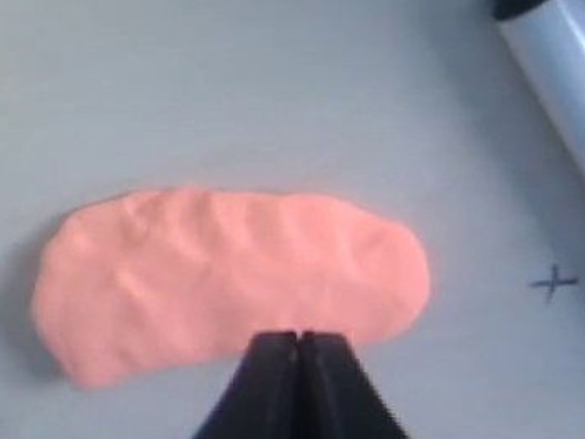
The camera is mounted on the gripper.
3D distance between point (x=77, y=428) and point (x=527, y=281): 0.110 m
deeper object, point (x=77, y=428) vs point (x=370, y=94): point (x=77, y=428)
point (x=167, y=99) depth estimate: 0.170 m
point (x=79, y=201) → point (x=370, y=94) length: 0.067 m
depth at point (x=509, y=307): 0.186 m
